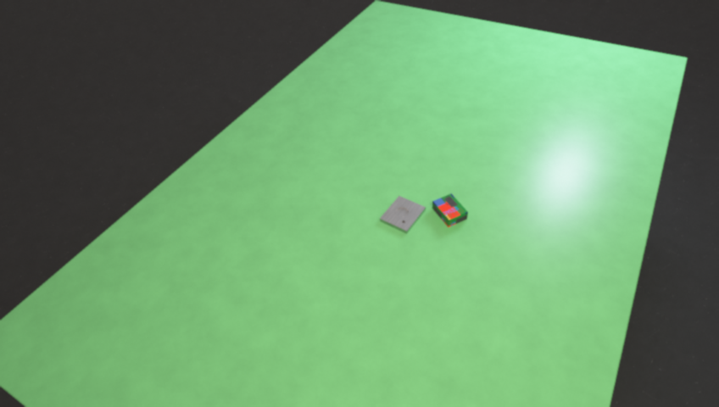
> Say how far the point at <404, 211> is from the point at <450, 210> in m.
0.110 m.
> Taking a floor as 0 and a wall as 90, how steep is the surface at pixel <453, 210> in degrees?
0°.
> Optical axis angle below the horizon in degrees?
46°.
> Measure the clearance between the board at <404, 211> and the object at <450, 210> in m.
0.016 m.
